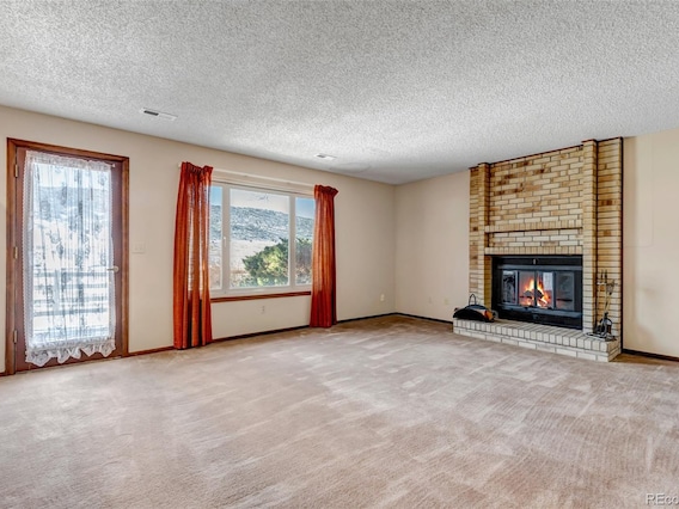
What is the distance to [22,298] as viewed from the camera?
3.59 m

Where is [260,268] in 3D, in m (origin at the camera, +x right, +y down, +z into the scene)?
(-1.17, 0.20, 5.41)

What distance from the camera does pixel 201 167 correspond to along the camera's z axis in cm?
473

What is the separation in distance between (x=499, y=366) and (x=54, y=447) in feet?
12.3

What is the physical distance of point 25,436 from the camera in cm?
232

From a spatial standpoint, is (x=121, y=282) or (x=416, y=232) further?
(x=416, y=232)

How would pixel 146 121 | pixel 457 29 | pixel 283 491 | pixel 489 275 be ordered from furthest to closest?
pixel 489 275 > pixel 146 121 > pixel 457 29 > pixel 283 491

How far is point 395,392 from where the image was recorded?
10.0ft

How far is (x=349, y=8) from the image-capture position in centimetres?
207

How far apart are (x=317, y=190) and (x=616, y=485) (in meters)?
4.94

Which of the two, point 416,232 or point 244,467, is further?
point 416,232

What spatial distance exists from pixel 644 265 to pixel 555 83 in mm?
2646

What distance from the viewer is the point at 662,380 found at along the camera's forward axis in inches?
132

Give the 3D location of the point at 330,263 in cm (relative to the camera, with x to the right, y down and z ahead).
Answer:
(-14, 14, 595)

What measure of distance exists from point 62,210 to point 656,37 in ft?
17.0

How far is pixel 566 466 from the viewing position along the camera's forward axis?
2.00 meters

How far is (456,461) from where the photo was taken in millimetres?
2037

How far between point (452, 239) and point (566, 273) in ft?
5.90

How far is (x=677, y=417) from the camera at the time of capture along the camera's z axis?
8.44 ft

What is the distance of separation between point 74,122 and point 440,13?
381 centimetres

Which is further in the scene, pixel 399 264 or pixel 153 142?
pixel 399 264

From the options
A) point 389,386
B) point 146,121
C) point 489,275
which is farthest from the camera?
point 489,275

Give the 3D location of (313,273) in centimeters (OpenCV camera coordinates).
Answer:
(-41, 30, 588)
